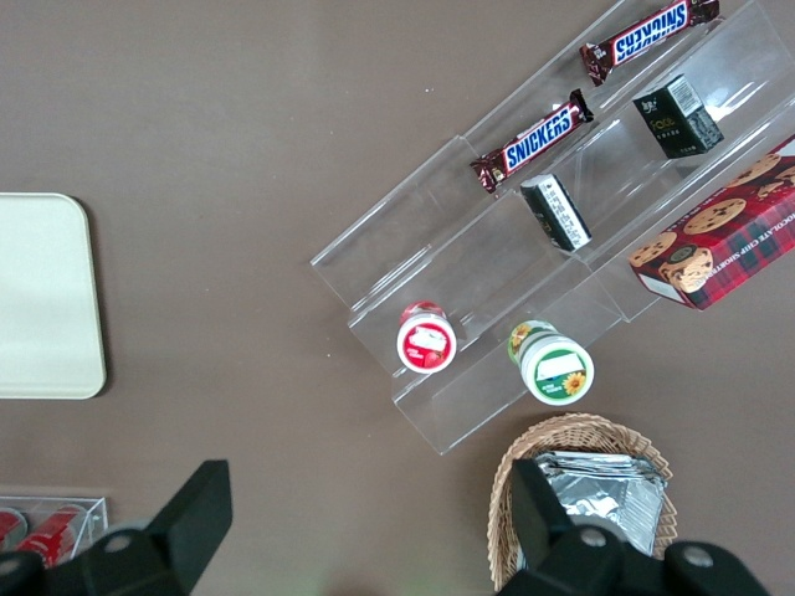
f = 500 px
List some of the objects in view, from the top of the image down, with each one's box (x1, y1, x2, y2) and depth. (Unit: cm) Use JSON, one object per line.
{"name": "clear plastic bin", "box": [312, 0, 722, 307], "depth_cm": 58.3}
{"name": "chocolate bar", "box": [470, 89, 594, 192], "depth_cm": 49.5}
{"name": "chocolate bar", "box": [520, 174, 591, 252], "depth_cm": 43.0}
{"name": "clear plastic bin", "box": [393, 261, 622, 453], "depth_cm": 56.9}
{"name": "red white cup", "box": [396, 302, 457, 374], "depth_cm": 39.8}
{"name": "wicker basket", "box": [487, 413, 677, 591], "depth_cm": 61.8}
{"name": "silver foil packet", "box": [534, 451, 667, 555], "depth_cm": 58.1}

